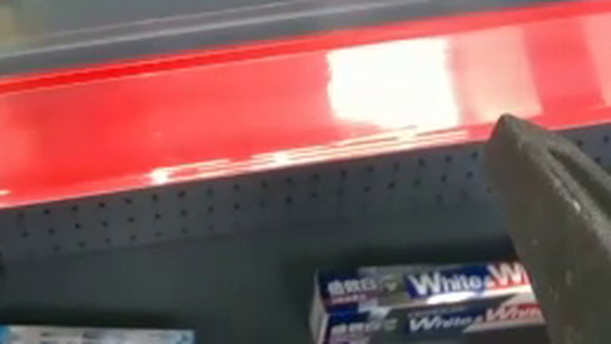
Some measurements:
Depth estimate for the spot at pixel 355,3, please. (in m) 0.264 m
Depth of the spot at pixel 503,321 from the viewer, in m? 0.663 m
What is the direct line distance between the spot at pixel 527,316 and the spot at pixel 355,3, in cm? 46.3 cm
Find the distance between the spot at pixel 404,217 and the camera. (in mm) 739 mm
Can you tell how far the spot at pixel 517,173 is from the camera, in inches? 5.2 in
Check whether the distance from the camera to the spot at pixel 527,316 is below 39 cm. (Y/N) N
